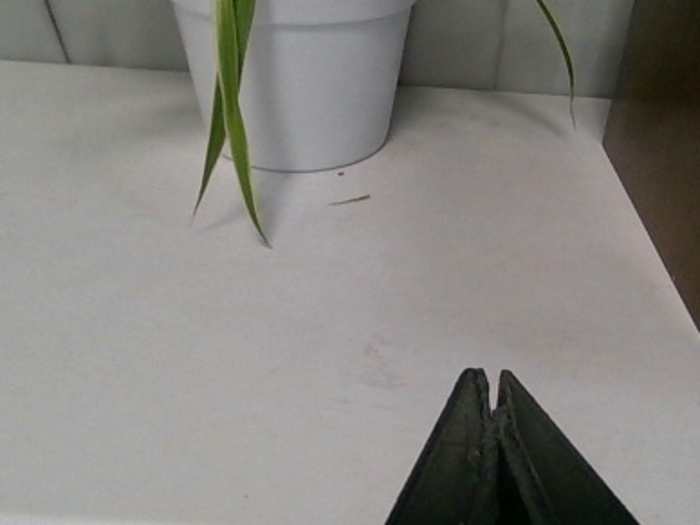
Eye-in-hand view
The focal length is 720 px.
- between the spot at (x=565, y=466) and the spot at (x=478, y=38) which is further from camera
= spot at (x=478, y=38)
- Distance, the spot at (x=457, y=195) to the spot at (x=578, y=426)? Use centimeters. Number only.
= 22.3
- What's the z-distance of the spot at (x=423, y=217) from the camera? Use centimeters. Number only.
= 48.7
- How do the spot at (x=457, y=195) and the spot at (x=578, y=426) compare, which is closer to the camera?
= spot at (x=578, y=426)
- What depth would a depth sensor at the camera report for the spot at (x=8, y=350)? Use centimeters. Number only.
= 38.1
